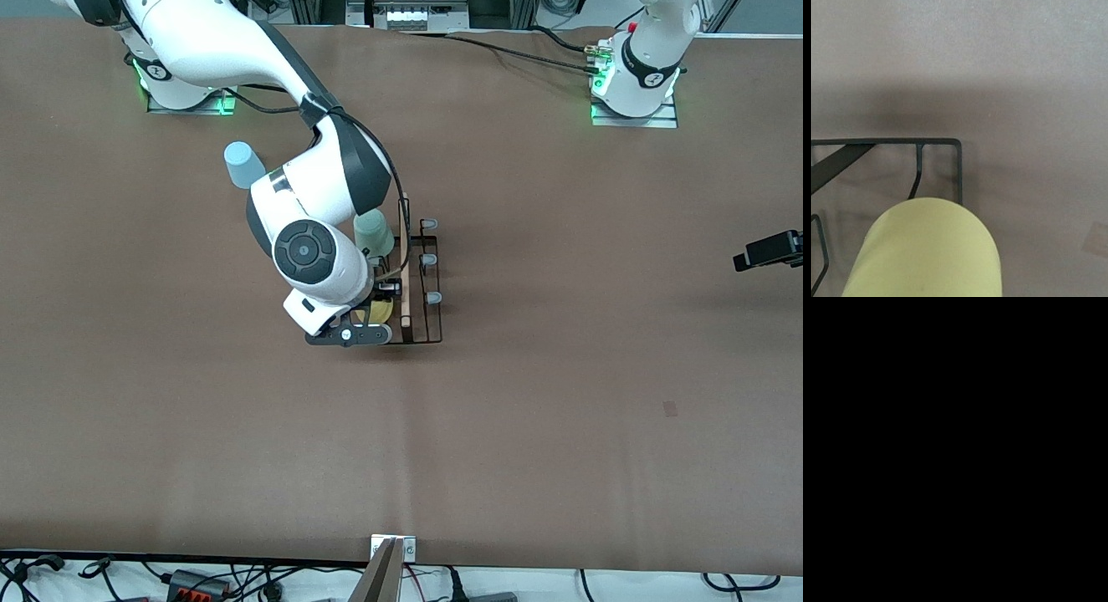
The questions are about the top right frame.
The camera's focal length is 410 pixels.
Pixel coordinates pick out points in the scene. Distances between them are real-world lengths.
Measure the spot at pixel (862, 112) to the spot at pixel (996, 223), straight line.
11.8 cm

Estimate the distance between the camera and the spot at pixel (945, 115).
26.9 cm

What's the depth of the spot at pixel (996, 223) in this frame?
28.2 cm

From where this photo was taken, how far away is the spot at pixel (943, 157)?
27.4 cm

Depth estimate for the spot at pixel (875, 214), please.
28.8 cm

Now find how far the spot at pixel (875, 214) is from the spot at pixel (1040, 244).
11.8 cm

